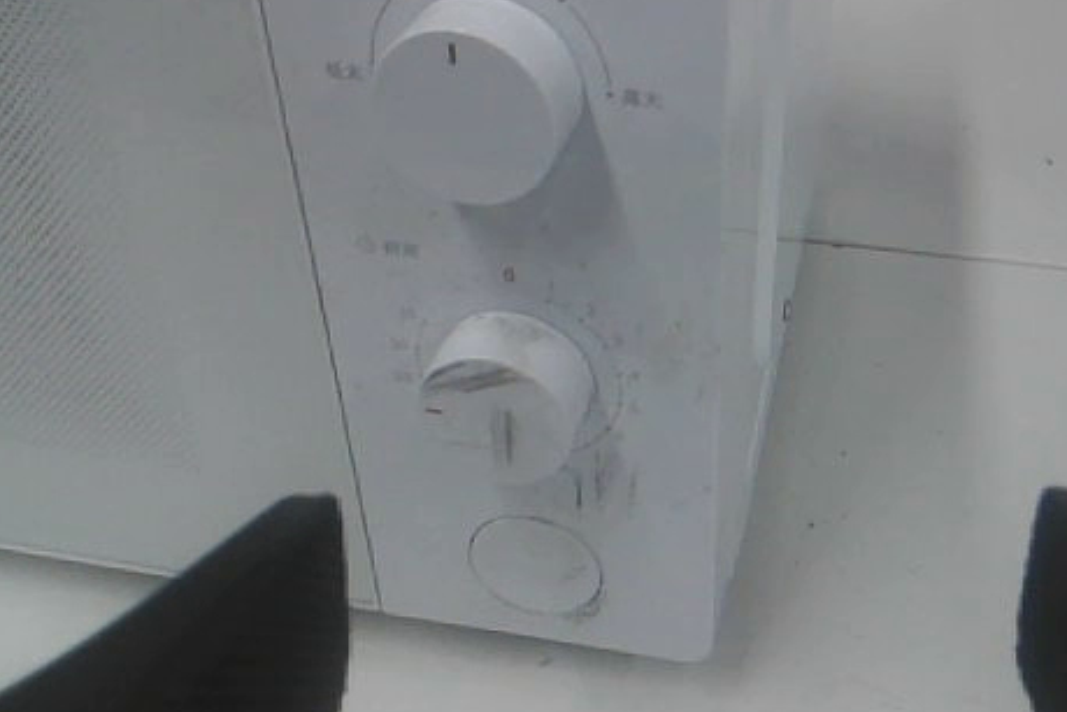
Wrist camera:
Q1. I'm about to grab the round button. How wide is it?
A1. Roughly 36 millimeters

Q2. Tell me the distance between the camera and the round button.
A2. Roughly 303 millimeters

